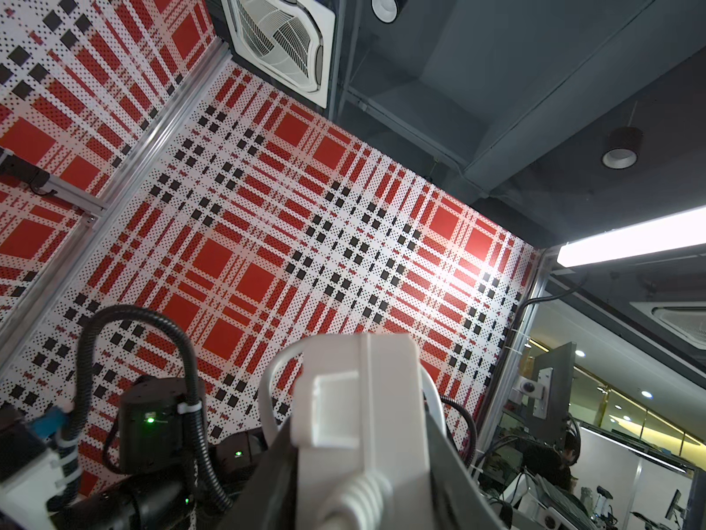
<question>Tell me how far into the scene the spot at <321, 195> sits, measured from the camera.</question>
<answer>Roughly 30.8 inches</answer>
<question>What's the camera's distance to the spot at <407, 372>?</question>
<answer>Roughly 3.0 inches</answer>
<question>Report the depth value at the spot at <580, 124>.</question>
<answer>Roughly 78.9 inches</answer>
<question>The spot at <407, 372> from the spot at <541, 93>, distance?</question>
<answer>Roughly 107.0 inches</answer>
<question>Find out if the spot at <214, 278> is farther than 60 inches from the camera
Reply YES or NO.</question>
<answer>NO</answer>
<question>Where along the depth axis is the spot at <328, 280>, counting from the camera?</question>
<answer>Roughly 29.7 inches</answer>
